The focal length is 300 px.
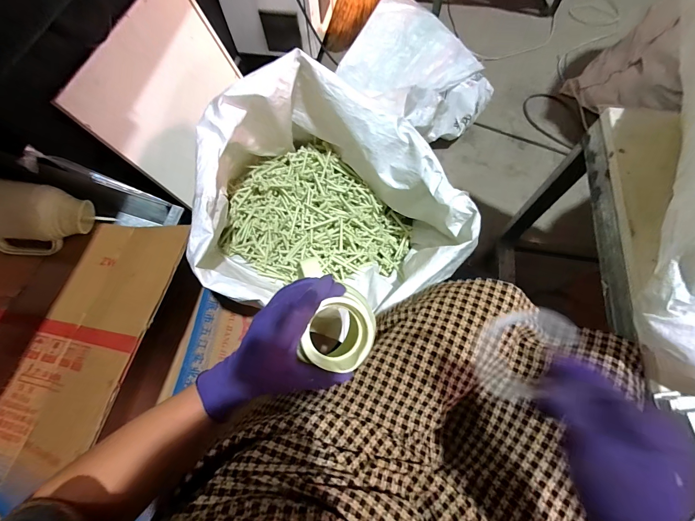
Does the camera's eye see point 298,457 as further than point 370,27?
No

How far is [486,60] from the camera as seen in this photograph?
1420mm

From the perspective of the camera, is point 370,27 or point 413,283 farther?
point 370,27

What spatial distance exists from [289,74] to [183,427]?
734 millimetres

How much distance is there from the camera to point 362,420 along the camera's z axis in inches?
14.27

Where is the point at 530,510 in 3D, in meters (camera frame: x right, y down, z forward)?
(0.198, 0.270, 0.324)

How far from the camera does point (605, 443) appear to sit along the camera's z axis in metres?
0.21

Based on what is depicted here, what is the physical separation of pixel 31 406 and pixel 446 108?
1.40 metres

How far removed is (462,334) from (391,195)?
1.865 ft

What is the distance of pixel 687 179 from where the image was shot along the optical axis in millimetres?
364

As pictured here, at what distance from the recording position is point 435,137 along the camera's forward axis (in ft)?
3.83

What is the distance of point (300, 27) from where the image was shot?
109.8 centimetres

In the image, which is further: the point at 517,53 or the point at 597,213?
the point at 517,53

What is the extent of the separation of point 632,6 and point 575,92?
644 mm

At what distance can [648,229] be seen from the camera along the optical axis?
1.382 feet

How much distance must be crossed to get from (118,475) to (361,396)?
0.26 metres

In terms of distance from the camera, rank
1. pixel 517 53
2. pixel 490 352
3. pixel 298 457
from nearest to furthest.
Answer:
1. pixel 298 457
2. pixel 490 352
3. pixel 517 53

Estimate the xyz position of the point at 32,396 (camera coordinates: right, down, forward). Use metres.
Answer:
(-0.627, 0.271, 0.595)

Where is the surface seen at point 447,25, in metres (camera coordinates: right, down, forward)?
(0.425, -0.995, 1.269)

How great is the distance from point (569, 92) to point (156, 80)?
154.2 cm

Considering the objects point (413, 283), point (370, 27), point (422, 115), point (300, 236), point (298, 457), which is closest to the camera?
point (298, 457)

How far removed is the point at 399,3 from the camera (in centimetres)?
120.8

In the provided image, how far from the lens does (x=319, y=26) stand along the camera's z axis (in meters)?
1.17
